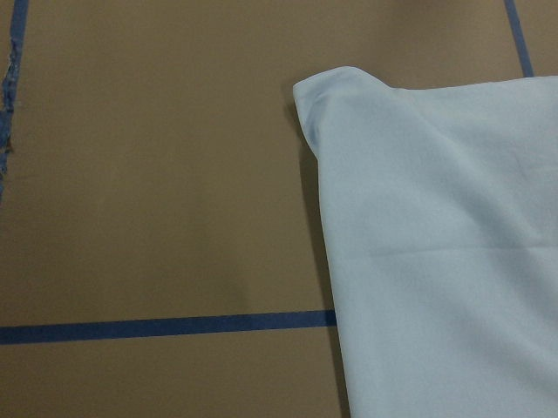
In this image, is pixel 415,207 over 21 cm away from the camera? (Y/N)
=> Y.
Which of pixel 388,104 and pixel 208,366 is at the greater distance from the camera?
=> Pixel 388,104.
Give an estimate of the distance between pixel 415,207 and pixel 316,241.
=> 7.2 cm.
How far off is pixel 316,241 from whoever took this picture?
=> 27.2 cm.
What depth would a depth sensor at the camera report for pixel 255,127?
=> 29.0 cm.
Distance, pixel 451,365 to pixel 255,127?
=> 20.5 cm.
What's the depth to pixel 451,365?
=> 25.8 cm.
